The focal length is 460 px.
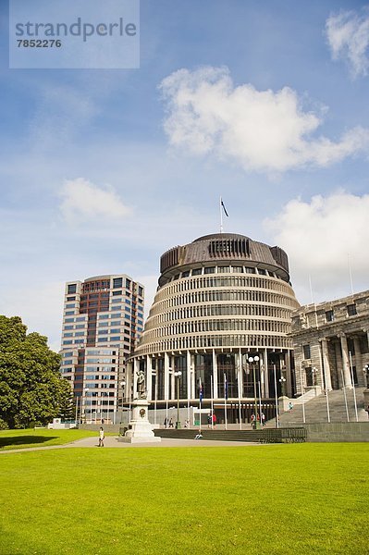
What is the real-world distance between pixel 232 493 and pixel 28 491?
775 centimetres

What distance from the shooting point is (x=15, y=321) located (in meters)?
54.7

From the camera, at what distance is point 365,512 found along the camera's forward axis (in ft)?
40.4

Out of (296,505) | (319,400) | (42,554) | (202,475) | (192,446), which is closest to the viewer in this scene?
(42,554)

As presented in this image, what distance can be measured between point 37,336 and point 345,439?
123 ft

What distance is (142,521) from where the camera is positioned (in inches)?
484

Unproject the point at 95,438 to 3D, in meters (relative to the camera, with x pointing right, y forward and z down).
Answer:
(-12.00, 61.84, 21.81)

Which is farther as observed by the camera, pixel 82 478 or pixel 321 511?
pixel 82 478

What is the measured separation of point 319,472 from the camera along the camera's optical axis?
792 inches

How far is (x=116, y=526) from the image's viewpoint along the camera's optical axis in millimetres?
11812

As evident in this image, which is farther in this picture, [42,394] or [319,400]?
[319,400]

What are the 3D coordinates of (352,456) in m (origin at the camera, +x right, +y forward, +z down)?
(9.81, 26.67, 10.43)

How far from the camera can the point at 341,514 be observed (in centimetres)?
1219

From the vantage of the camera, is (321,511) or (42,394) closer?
(321,511)

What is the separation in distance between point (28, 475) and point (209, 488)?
33.0 ft

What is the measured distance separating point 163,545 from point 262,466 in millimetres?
14065

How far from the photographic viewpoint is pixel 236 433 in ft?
173

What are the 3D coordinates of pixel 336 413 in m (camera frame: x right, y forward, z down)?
(20.47, 61.75, 18.28)

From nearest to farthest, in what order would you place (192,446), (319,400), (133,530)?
1. (133,530)
2. (192,446)
3. (319,400)

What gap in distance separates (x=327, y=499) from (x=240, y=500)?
266cm

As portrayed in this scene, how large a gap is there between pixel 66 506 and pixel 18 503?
1870 millimetres

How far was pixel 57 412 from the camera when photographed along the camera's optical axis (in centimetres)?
5038

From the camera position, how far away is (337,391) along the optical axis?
72500mm
